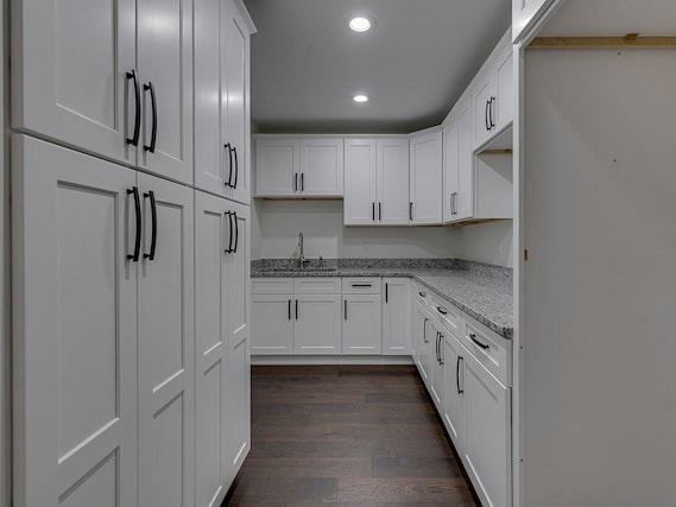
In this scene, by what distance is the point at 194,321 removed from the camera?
1.36 meters

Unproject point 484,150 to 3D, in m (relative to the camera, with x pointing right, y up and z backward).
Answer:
(1.02, 0.72, -2.61)

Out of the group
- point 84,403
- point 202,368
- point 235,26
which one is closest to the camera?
point 84,403

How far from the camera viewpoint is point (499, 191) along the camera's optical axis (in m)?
2.69

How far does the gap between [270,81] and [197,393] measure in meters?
2.53

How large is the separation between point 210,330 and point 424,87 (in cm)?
265

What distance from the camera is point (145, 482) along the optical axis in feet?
3.49

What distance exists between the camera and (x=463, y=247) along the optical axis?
13.6 feet

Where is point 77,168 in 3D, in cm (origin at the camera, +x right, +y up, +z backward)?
(-53, 17, -79)

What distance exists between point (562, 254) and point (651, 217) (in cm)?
34

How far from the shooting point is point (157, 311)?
112 cm

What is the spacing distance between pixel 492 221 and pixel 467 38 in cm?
146

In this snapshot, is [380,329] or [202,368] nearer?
[202,368]

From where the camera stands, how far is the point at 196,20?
135cm

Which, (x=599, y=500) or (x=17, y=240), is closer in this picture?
(x=17, y=240)

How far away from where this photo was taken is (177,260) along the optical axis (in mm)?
1234

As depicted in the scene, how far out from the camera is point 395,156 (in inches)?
158

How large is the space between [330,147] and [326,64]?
4.28 feet

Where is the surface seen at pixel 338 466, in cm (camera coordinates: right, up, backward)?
(0, -116, -207)

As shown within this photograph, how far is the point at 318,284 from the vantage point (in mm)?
3777

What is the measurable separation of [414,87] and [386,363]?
2595 millimetres

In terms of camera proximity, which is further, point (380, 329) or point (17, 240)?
point (380, 329)

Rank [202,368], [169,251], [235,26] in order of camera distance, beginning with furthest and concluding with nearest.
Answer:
1. [235,26]
2. [202,368]
3. [169,251]
